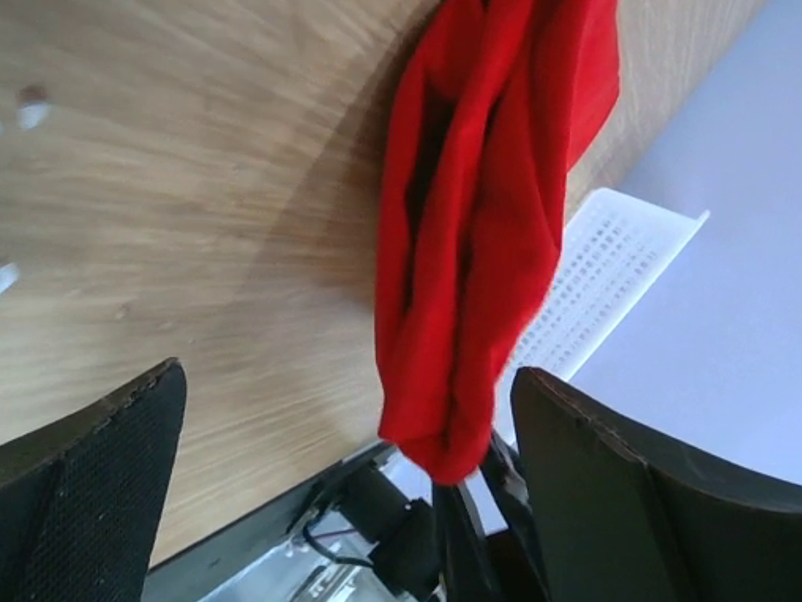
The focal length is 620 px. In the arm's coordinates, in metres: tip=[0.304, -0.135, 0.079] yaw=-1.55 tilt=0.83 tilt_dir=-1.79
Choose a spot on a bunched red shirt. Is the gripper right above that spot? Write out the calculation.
Bunched red shirt: pixel (491, 193)
Spot straight below the gripper: (174, 211)
Gap right in the picture ≈ 0.084 m
Gap up in the picture ≈ -0.024 m, after correcting for the viewing angle (in raw pixels, the point is above the landing spot)
Picture right, in the arm's axes = (cos(yaw), sin(yaw)) = (cos(-1.55), sin(-1.55)) = (0.021, -1.000)
Picture up, in the arm's axes = (-sin(yaw), cos(yaw)) = (1.000, 0.021)
Move = gap right × picture right + gap up × picture up = 0.084 × (0.021, -1.000) + (-0.024) × (1.000, 0.021) = (-0.022, -0.085) m
Target = tip + move = (0.304, -0.135) + (-0.022, -0.085) = (0.282, -0.220) m
Length of the move = √((-0.022)² + (-0.085)²) = 0.088 m
Lined up (within 0.02 m)? 0.088 ≥ 0.02, so no
